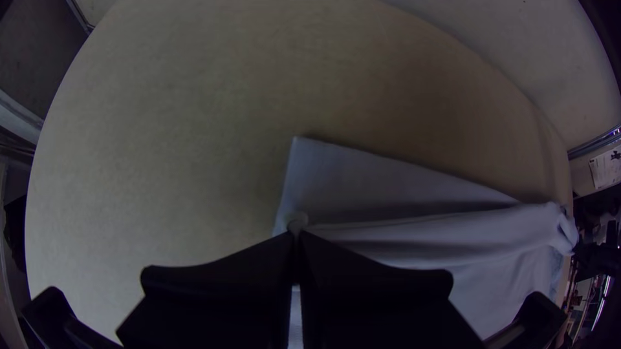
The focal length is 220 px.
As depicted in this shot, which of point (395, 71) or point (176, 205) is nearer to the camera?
point (176, 205)

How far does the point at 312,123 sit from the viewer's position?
158mm

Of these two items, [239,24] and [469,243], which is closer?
[469,243]

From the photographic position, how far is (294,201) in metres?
0.14

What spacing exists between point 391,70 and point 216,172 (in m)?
0.18

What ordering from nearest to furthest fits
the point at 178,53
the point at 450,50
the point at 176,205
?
the point at 176,205 → the point at 178,53 → the point at 450,50

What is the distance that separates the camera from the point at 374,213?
5.70 inches

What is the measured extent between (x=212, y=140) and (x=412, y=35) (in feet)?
0.85

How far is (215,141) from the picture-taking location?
0.475 ft

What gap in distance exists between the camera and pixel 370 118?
16.7 centimetres

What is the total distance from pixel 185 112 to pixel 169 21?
0.426ft

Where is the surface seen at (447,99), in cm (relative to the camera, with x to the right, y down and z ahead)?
(16.6, -8.5, 19.4)

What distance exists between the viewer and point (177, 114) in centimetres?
14.4

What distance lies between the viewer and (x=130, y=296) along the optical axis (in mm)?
113

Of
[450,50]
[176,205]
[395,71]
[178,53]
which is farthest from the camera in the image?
[450,50]

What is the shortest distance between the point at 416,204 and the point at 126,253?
21.7 centimetres

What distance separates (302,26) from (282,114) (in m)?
0.10

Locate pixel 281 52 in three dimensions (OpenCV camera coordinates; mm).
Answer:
(-13, -106, 168)

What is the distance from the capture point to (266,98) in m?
0.16

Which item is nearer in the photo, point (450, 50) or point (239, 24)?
point (239, 24)

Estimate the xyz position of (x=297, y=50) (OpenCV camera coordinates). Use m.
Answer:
(0.001, -0.110, 0.171)

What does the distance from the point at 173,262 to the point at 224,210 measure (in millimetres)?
52

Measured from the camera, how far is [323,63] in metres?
0.17
